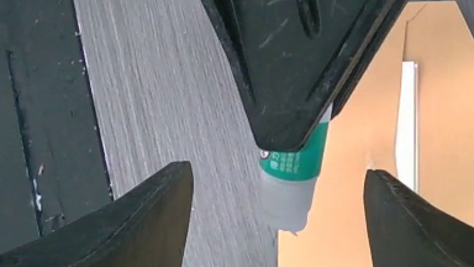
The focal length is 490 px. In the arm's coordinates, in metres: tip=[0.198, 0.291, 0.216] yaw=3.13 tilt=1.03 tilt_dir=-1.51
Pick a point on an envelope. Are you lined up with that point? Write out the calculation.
Envelope: pixel (470, 146)
Going straight down, the gripper lands at: (275, 180)
Gap right in the picture ≈ 0.111 m
Gap up in the picture ≈ 0.030 m
Picture right, in the arm's axes = (cos(yaw), sin(yaw)) = (cos(3.13), sin(3.13)) = (-1.000, 0.012)
Picture up, in the arm's axes = (-sin(yaw), cos(yaw)) = (-0.012, -1.000)
Move = gap right × picture right + gap up × picture up = 0.111 × (-1.000, 0.012) + 0.030 × (-0.012, -1.000) = (-0.111, -0.029) m
New position = tip + move = (0.198, 0.291) + (-0.111, -0.029) = (0.087, 0.262) m
Length of the move = √((-0.111)² + (-0.029)²) = 0.115 m
Lined up (within 0.02 m)? 0.115 ≥ 0.02, so no
